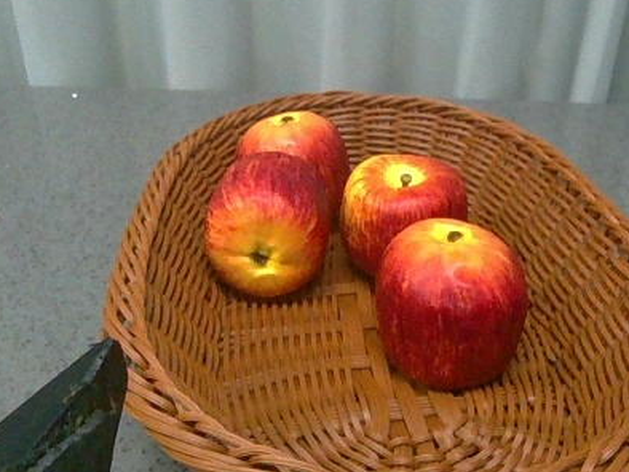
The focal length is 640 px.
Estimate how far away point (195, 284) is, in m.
0.322
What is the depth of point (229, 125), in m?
0.418
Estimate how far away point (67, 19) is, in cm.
65.7
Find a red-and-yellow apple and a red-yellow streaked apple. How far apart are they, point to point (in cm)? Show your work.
Red-and-yellow apple: pixel (450, 286), depth ≈ 25.9 cm
Red-yellow streaked apple: pixel (395, 190), depth ≈ 33.0 cm
Gap in the image plane ≈ 4.4 cm
Depth gap = 33.0 - 25.9 = 7.1 cm
Total distance = √(gap in the image plane² + depth gap²) = √(4.4² + 7.1²) = 8.4 cm
